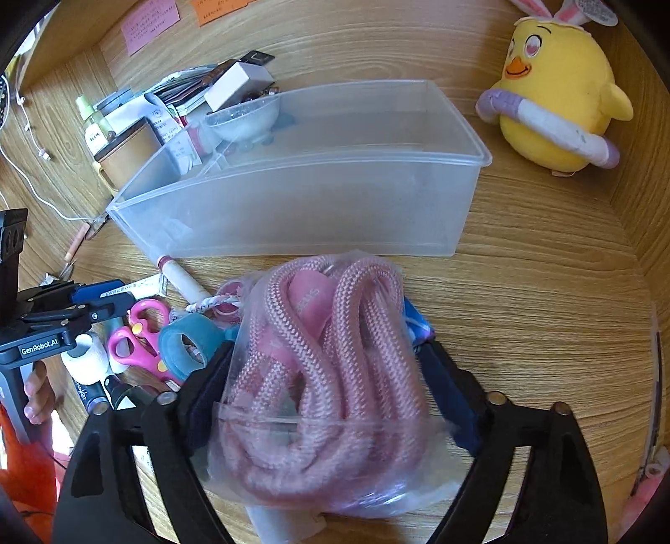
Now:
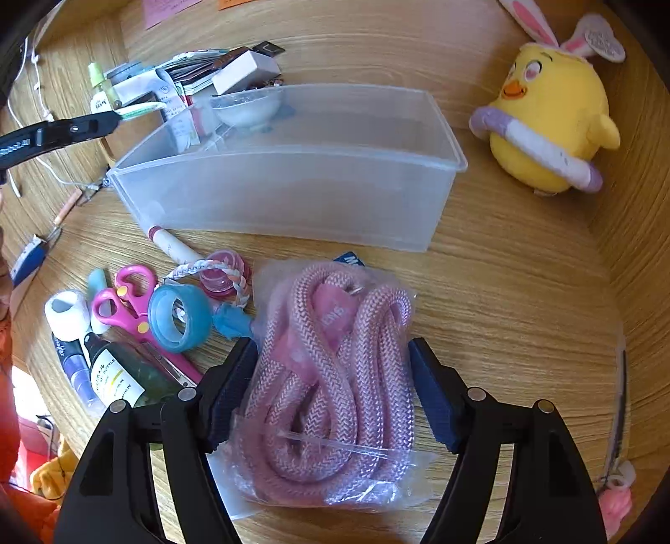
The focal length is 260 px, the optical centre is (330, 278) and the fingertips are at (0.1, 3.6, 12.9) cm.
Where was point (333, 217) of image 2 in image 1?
[352, 226]
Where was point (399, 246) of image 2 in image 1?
[426, 252]
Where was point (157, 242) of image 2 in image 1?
[166, 275]
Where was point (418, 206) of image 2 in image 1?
[441, 206]
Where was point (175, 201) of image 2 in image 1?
[182, 228]
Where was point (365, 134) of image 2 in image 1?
[371, 134]
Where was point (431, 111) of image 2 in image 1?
[438, 100]
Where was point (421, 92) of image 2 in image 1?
[423, 82]
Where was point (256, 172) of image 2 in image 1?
[261, 189]
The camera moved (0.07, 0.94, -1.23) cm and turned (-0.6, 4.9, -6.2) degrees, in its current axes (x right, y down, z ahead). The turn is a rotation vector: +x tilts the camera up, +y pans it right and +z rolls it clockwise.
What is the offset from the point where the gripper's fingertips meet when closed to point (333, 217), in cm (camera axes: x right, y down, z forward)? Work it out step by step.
In image 1: (352, 226)
Lens distortion: small
With the camera's turn undone = (352, 226) rotated by (0.6, -4.9, 6.2) degrees = (335, 225)
Shift in y = 225 - 217 = 8 px, too small to triangulate
Depth by eye: about 15.8 cm
Right of the camera = (x - centre x) * depth / focal length = (333 - 330) * 15.8 / 260 = 0.2 cm
Down from the camera = (y - centre y) * depth / focal length = (217 - 278) * 15.8 / 260 = -3.7 cm
Offset = (right, down, depth) - fingertips = (0.2, -3.7, 15.8) - (0.1, 3.6, 12.9) = (0.1, -7.3, 2.9) cm
Would closing now pinch that exact spot? no
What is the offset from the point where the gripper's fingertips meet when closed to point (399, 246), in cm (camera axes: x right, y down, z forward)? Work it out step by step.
In image 1: (426, 252)
Lens distortion: small
With the camera's turn undone = (426, 252) rotated by (0.6, -4.9, 6.2) degrees = (404, 259)
Shift in y = 259 - 246 = 13 px
Pixels from centre = 259 - 278 = -19 px
Depth = (focal length * move down - pixels from centre * move ahead) / shift = (260 * 0.94 - (-19) * (-1.23)) / 13 = (244.4 - 23.37) / 13 = 221.03 / 13 = 17.0 cm
Right of the camera: about 4.7 cm
Down from the camera: about -2.1 cm
Offset = (right, down, depth) - fingertips = (4.7, -2.1, 17.0) - (0.1, 3.6, 12.9) = (4.6, -5.7, 4.1) cm
Would closing now pinch that exact spot? no
